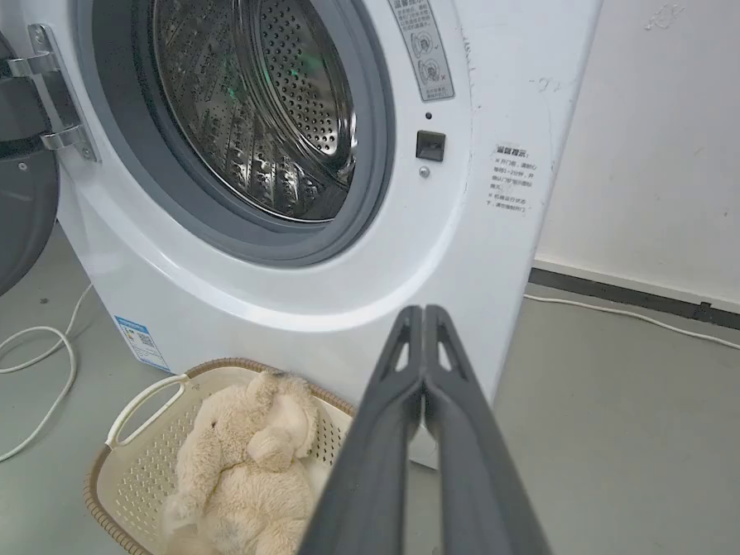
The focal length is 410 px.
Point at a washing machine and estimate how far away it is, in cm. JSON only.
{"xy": [115, 108], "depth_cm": 41.8}
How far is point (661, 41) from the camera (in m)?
0.624
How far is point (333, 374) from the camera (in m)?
0.519
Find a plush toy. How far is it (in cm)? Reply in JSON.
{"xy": [240, 503], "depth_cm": 45.4}
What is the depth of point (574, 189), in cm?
81.3
